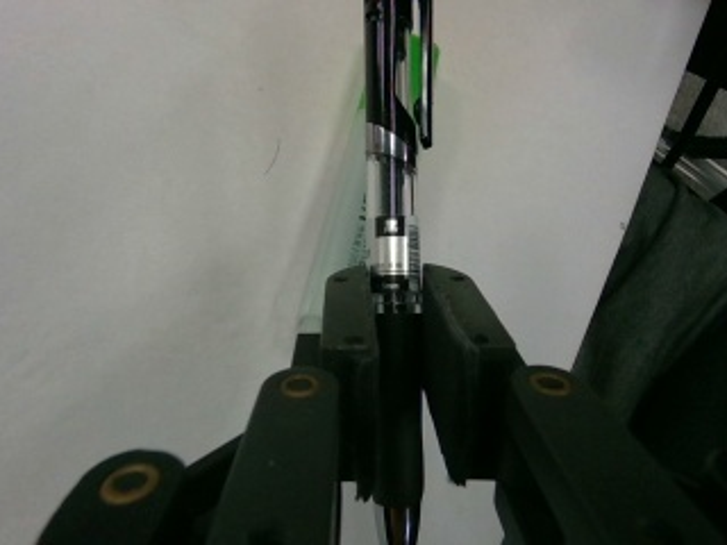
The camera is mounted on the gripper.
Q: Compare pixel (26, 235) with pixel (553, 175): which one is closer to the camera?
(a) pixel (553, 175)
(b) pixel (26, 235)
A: (b)
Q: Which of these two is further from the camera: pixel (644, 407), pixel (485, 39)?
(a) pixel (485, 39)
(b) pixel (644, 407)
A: (b)
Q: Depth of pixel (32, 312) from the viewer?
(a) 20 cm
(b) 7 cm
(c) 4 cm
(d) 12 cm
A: (d)
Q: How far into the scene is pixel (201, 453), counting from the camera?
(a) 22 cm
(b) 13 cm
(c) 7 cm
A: (b)
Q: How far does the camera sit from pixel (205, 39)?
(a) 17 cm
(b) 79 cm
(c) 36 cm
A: (a)
